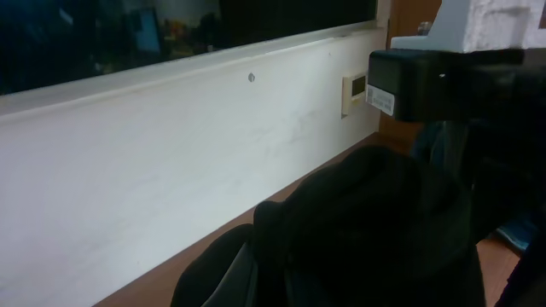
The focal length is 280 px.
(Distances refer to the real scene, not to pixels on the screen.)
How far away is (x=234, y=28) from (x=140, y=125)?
296 mm

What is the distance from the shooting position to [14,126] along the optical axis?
1.211ft

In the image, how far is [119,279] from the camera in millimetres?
536

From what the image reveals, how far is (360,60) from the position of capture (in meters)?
0.865

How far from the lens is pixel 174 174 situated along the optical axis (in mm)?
550

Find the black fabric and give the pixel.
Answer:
[375, 230]

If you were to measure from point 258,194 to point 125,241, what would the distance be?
1.061ft

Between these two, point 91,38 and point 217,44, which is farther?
point 217,44

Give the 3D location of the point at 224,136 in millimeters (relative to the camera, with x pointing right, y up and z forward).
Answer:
(-107, 38, 605)

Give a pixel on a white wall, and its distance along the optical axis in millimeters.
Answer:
(171, 153), 533 millimeters

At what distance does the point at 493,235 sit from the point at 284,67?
0.588 metres

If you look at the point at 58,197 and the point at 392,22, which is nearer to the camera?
the point at 58,197

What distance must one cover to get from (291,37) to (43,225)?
0.637m

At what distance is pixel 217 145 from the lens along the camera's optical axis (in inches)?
23.60

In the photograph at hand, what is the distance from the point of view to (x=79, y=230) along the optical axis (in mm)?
461

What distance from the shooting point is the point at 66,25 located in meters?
0.421

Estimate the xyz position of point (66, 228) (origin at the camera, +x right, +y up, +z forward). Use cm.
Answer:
(-33.7, -12.0, 44.7)

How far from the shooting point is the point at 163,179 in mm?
537

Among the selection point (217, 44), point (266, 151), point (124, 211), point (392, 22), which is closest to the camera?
point (124, 211)
